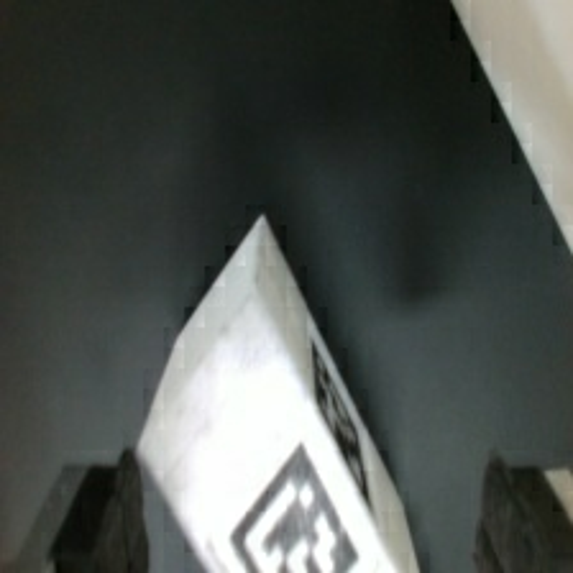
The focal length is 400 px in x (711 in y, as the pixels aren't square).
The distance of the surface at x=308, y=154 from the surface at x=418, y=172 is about 3 centimeters.
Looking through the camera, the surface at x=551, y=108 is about 11 centimeters away.
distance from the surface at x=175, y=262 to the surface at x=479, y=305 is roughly 9 centimeters
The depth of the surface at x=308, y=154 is 11 centimeters.
